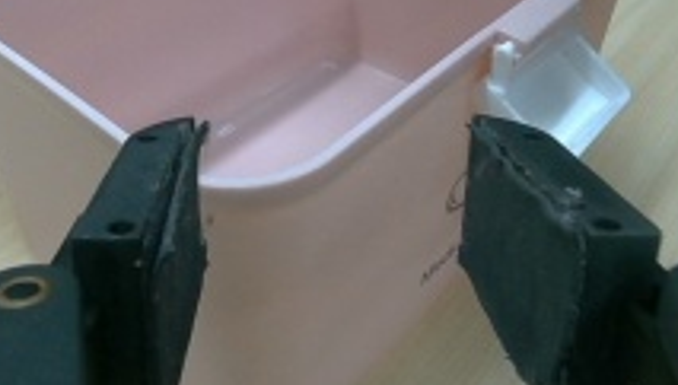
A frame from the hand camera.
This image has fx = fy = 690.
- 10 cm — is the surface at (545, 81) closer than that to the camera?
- No.
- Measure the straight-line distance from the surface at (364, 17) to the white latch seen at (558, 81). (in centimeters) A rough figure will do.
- They're about 19 cm apart.
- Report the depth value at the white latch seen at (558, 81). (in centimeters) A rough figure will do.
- The depth is 20 cm.
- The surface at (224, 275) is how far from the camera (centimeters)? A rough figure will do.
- The surface at (224, 275) sits about 16 cm away.
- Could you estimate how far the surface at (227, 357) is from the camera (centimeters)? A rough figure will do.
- The depth is 18 cm.
